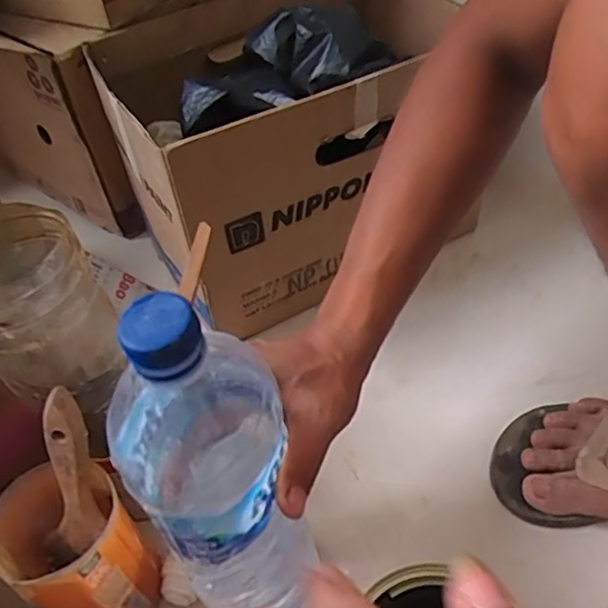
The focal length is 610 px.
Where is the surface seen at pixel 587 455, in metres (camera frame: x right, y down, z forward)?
(0.225, 0.120, 0.489)

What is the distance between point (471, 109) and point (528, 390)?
0.304m

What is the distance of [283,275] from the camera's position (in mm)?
610

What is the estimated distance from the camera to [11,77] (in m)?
0.687

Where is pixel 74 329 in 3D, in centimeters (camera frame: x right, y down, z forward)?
(-14.0, 1.5, 37.0)

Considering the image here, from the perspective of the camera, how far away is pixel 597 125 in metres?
0.253

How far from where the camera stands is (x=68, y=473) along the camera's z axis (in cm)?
39.7

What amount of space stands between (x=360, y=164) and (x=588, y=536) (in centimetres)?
36.5

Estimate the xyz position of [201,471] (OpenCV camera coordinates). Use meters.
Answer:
(-0.064, 0.104, 0.384)

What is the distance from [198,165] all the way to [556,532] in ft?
1.322

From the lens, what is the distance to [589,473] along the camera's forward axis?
47.9 cm

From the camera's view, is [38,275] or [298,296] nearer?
[38,275]

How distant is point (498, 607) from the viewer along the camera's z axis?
16.2cm

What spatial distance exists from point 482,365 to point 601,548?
0.193m

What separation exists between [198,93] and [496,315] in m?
0.381

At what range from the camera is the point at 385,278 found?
0.395 m

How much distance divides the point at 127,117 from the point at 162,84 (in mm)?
171

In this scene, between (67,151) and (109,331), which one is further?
(67,151)

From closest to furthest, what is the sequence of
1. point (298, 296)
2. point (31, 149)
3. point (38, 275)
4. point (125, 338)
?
point (125, 338) → point (38, 275) → point (298, 296) → point (31, 149)

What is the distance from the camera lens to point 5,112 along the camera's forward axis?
2.558 feet

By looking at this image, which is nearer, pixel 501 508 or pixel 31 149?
pixel 501 508

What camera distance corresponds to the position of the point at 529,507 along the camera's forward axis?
492 millimetres

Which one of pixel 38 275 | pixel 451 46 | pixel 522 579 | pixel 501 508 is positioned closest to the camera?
pixel 38 275
